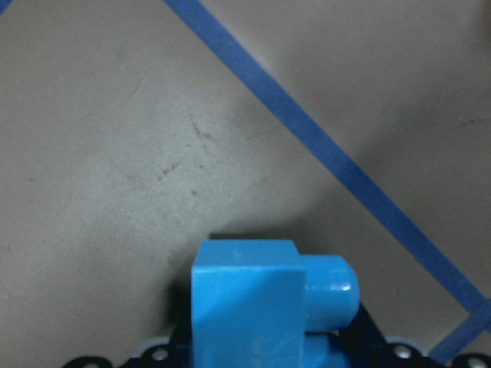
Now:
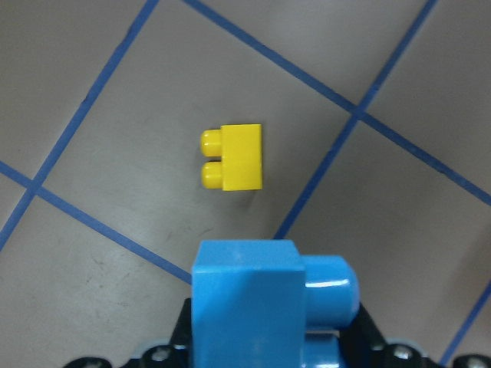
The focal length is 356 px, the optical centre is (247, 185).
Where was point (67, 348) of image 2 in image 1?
[82, 313]
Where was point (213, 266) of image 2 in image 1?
moved
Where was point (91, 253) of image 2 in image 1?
[188, 107]
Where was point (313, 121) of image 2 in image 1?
out of view
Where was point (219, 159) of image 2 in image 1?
out of view
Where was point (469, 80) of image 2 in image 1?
out of view
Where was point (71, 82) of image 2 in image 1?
out of view
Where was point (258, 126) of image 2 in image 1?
out of view
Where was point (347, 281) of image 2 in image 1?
moved
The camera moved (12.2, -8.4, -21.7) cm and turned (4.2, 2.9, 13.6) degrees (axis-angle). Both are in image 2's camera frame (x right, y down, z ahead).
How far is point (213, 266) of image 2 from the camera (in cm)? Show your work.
Same point in image 1: it moved, so can't triangulate
Depth by eye ≈ 11.2 cm
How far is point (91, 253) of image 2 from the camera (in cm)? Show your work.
Same point in image 1: (188, 107)
Lens distortion: small
Without the rotation = (188, 107) rotated by (-4.2, -2.9, -13.6) degrees = (157, 151)
Parallax in y = 151 − 253 = -102 px
Pixels from centre = 151 − 185 = -34 px
Depth = (focal length × move down − pixels from centre × move ahead) ÷ parallax = (356 × (-8.4) − (-34) × (-21.7)) ÷ (-102) = (-2990.4 − 737.8) ÷ (-102) = -3728.2 ÷ (-102) = 36.6 cm
